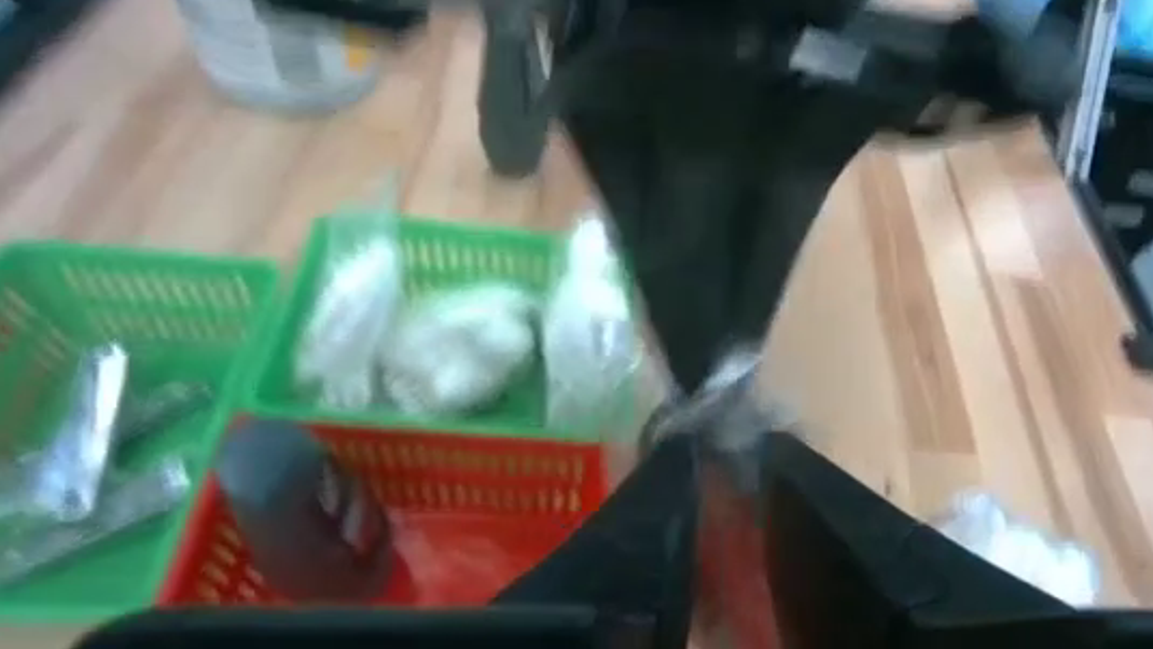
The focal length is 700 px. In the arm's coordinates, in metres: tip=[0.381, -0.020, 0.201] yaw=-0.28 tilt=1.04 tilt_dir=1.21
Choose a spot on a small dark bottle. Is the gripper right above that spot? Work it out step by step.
Small dark bottle: at (307, 512)
Going straight down, the gripper lands: below the picture
Offset right in the picture ≈ -0.108 m
Offset up in the picture ≈ 0.038 m
Picture right, in the arm's axes = (cos(yaw), sin(yaw)) = (cos(-0.28), sin(-0.28)) = (0.961, -0.276)
Picture up, in the arm's axes = (-sin(yaw), cos(yaw)) = (0.276, 0.961)
Move = offset right × picture right + offset up × picture up = -0.108 × (0.961, -0.276) + 0.038 × (0.276, 0.961) = (-0.093, 0.066) m
Target = tip + move = (0.381, -0.020) + (-0.093, 0.066) = (0.288, 0.046) m
Distance to move = √((-0.093)² + 0.066²) = 0.114 m
Lined up (within 0.02 m)? 0.114 ≥ 0.02, so no
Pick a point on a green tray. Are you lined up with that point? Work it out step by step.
Green tray: at (72, 296)
Going straight down, the gripper lands: below the picture
Offset right in the picture ≈ -0.259 m
Offset up in the picture ≈ 0.155 m
Picture right, in the arm's axes = (cos(yaw), sin(yaw)) = (cos(-0.28), sin(-0.28)) = (0.961, -0.276)
Picture up, in the arm's axes = (-sin(yaw), cos(yaw)) = (0.276, 0.961)
Move = offset right × picture right + offset up × picture up = -0.259 × (0.961, -0.276) + 0.155 × (0.276, 0.961) = (-0.206, 0.220) m
Target = tip + move = (0.381, -0.020) + (-0.206, 0.220) = (0.175, 0.200) m
Distance to move = √((-0.206)² + 0.220²) = 0.301 m
Lined up (within 0.02 m)? 0.301 ≥ 0.02, so no
